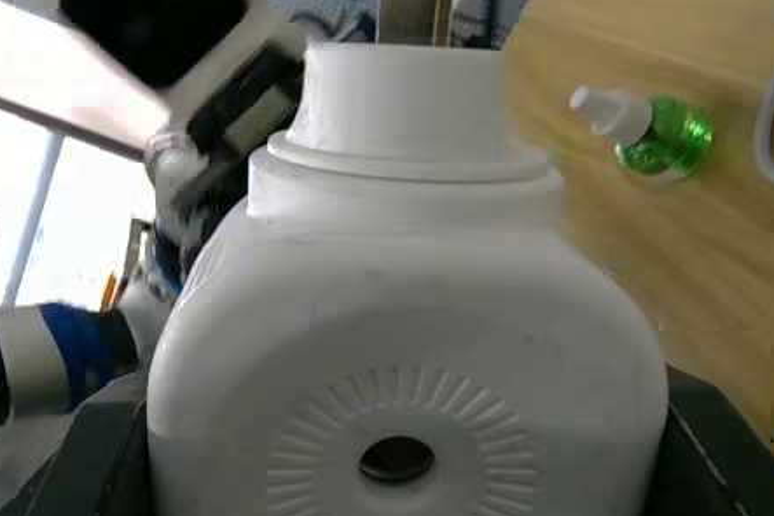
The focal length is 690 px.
the green bottle measured width (centimeters) ... 3.7
true length of the green bottle (centimeters) ... 7.5
